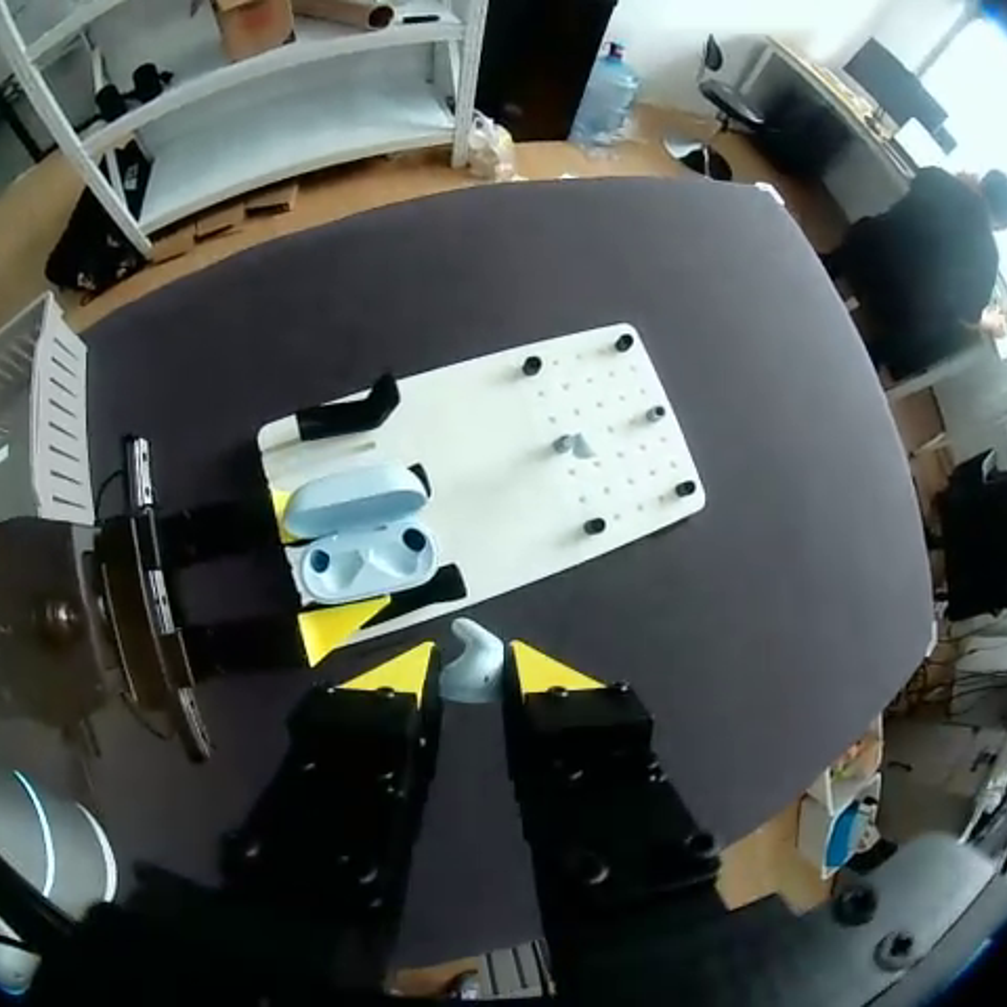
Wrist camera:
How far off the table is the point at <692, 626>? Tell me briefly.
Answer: Its height is 0.000 m.
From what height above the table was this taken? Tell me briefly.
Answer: It's 0.293 m up.
